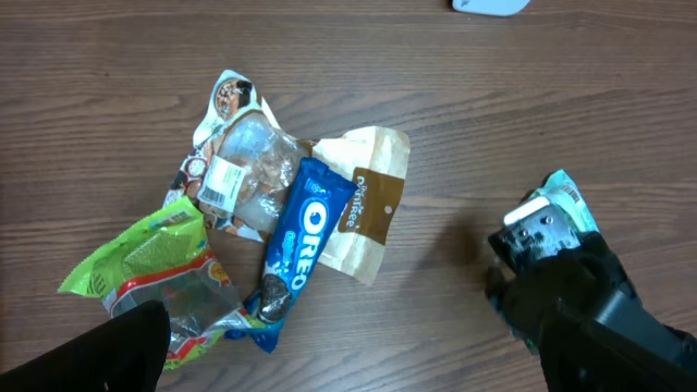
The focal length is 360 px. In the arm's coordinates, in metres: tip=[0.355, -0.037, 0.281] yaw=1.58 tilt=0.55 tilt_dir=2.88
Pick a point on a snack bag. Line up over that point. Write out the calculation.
Snack bag: at (156, 265)
Where the gripper would land: (308, 251)
Offset right in the picture ~ -0.132 m
Offset up in the picture ~ -0.012 m
Picture right, in the arm's axes = (cos(yaw), sin(yaw)) = (cos(1.58), sin(1.58)) = (-0.009, 1.000)
Picture up, in the arm's axes = (-sin(yaw), cos(yaw)) = (-1.000, -0.009)
Move = offset right * picture right + offset up * picture up = -0.132 * (-0.009, 1.000) + (-0.012) * (-1.000, -0.009) = (0.013, -0.132) m
Goal = tip + move = (0.355, -0.037) + (0.013, -0.132) = (0.368, -0.169) m
Length of the move = sqrt(0.013**2 + (-0.132)**2) = 0.133 m
Lined up before moving (within 0.02 m)? 0.133 >= 0.02, so no
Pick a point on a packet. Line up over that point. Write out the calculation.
Packet: at (237, 169)
Where the gripper would land: (308, 251)
Offset right in the picture ~ -0.066 m
Offset up in the picture ~ 0.076 m
Picture right, in the arm's axes = (cos(yaw), sin(yaw)) = (cos(1.58), sin(1.58)) = (-0.009, 1.000)
Picture up, in the arm's axes = (-sin(yaw), cos(yaw)) = (-1.000, -0.009)
Move = offset right * picture right + offset up * picture up = -0.066 * (-0.009, 1.000) + 0.076 * (-1.000, -0.009) = (-0.075, -0.067) m
Goal = tip + move = (0.355, -0.037) + (-0.075, -0.067) = (0.280, -0.104) m
Length of the move = sqrt((-0.075)**2 + (-0.067)**2) = 0.101 m
Lined up before moving (within 0.02 m)? 0.101 >= 0.02, so no
